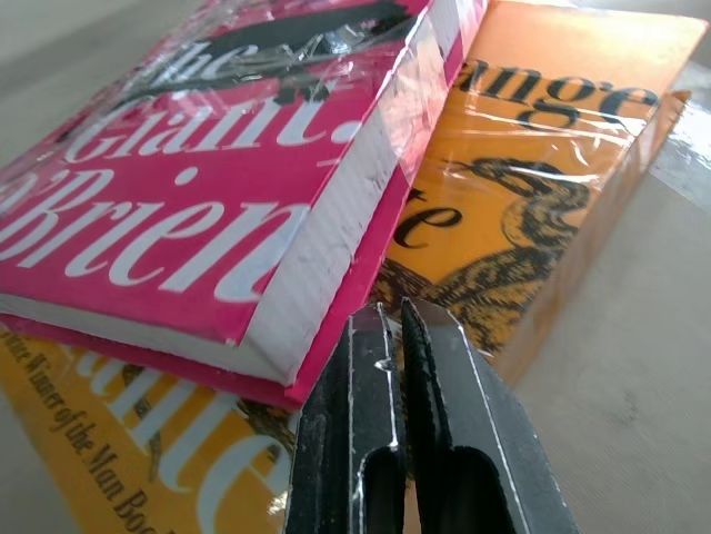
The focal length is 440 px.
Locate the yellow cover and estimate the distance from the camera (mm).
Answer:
(522, 188), 128 mm

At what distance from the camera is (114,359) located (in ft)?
0.434

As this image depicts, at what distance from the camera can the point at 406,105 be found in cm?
12.9

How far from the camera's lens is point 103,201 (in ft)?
0.446

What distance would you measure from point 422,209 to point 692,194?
0.096 m

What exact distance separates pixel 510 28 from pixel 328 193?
0.428 ft

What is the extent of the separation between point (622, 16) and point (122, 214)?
0.631 feet

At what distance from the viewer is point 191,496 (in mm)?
103

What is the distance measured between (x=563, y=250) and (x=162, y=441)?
11.6cm

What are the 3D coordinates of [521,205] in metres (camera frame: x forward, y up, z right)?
(0.125, 0.018, 0.049)

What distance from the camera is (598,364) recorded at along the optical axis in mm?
125

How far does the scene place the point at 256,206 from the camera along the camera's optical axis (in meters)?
0.106

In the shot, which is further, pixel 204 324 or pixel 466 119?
pixel 466 119

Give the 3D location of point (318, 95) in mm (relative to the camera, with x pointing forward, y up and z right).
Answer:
(127, 50, -9)

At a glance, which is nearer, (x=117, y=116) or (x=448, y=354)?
(x=448, y=354)

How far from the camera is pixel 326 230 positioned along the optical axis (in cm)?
10.4

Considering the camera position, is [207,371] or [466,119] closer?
[207,371]

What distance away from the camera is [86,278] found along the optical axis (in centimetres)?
11.2
